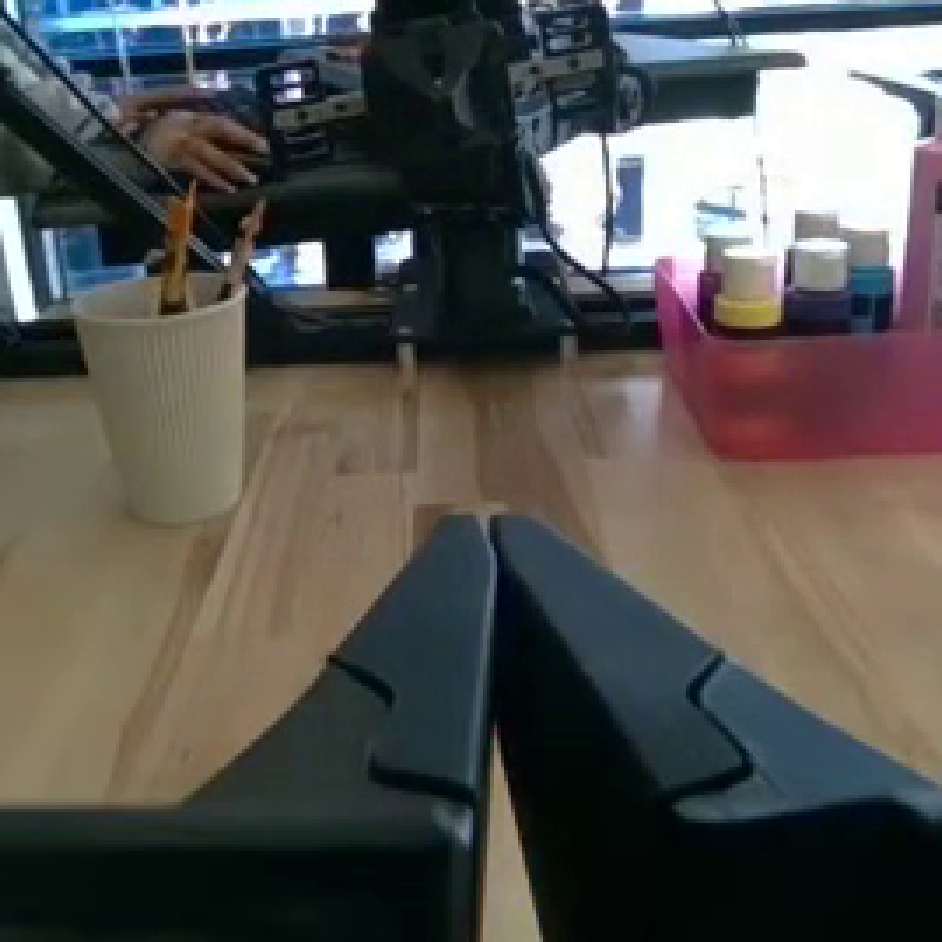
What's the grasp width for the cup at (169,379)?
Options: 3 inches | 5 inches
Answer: 3 inches
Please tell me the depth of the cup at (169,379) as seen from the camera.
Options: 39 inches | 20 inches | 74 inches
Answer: 20 inches
